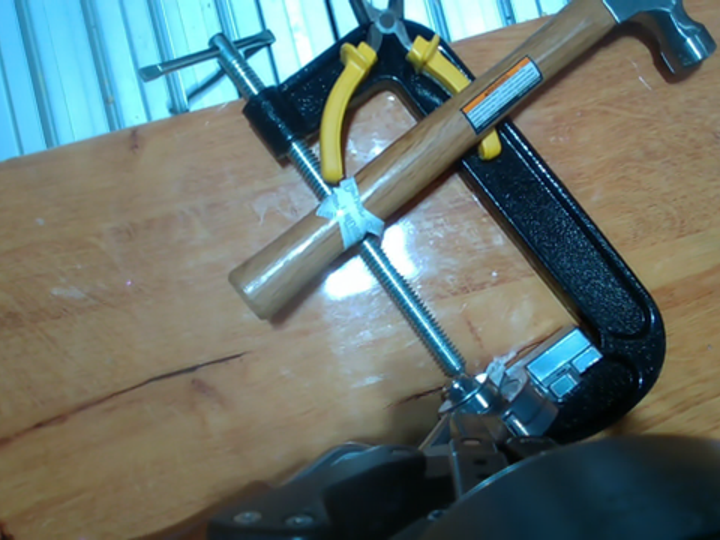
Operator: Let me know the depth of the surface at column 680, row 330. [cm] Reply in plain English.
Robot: That's 44.0 cm.
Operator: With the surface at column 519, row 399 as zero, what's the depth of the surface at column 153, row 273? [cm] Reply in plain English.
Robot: 9.7 cm farther.
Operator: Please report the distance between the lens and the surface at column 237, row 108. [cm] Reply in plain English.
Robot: I'd say 45.8 cm.
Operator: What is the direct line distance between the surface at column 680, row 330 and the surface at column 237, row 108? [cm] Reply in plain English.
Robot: Looks like 32.5 cm.
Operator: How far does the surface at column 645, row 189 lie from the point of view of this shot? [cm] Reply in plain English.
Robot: Maybe 44.6 cm.
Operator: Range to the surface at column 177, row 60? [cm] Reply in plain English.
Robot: It's about 42.2 cm away.
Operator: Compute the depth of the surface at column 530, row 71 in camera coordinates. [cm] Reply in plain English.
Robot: Roughly 40.7 cm from the viewpoint.
